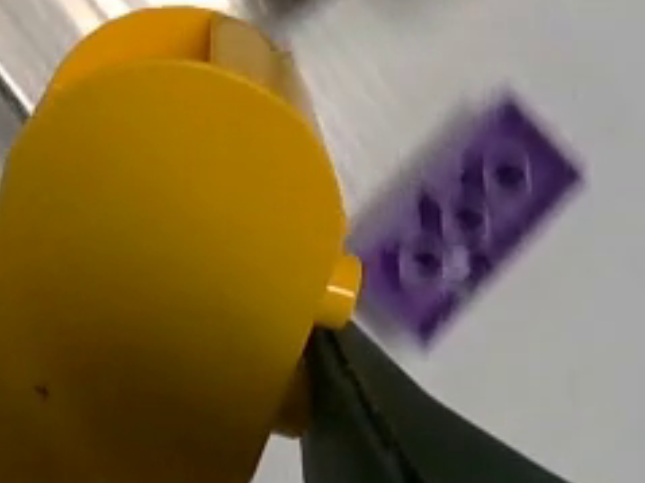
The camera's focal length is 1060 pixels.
Question: Do you know how wide the purple lego at (443, 230) is? (Unit: cm) A rough figure will do.
Answer: 3 centimetres

Question: How much distance separates the camera from the purple lego at (443, 230)? (Unit: cm) A rough figure will do.
Answer: 27 centimetres

Question: Please, the length of the purple lego at (443, 230)? (Unit: cm) A rough figure will do.
Answer: 6 centimetres

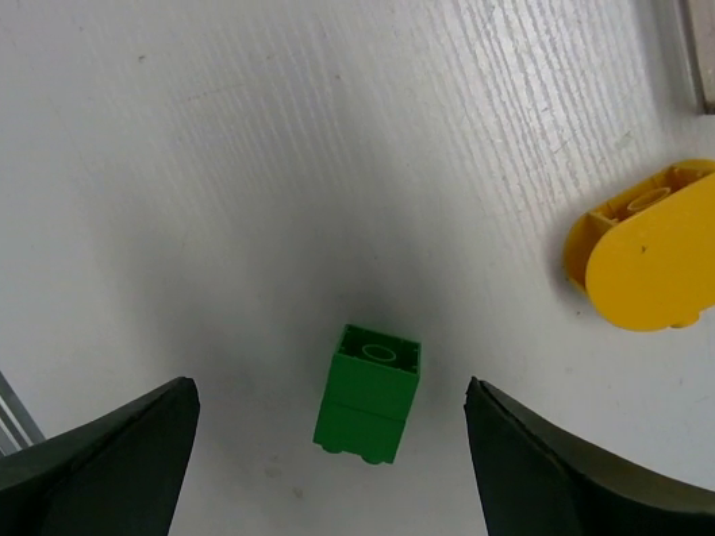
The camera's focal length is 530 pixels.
Question: Do you know how wide the small green studded plastic brick is? (Unit: cm) A rough figure will do.
Answer: 3 centimetres

Question: How much distance separates the camera from the small green studded plastic brick? (Unit: cm) A rough figure will do.
Answer: 19 centimetres

Question: Please, the length of the small green studded plastic brick? (Unit: cm) A rough figure will do.
Answer: 5 centimetres

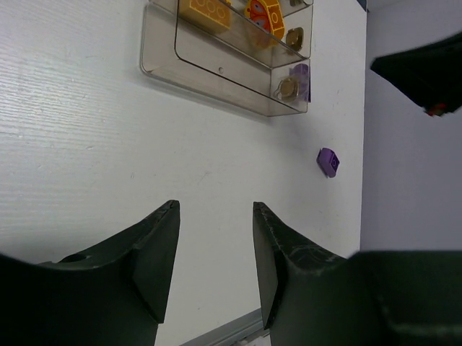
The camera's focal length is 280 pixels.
Question: Do you know how wide the small purple brick at (328, 160) is? (Unit: cm) A rough figure will do.
Answer: 4 centimetres

Question: How much distance separates the camera from the small purple brick at (328, 160)? (Unit: cm) A rough figure will do.
Answer: 56 centimetres

Question: Please, the length of the small purple brick at (328, 160)? (Unit: cm) A rough figure will do.
Answer: 6 centimetres

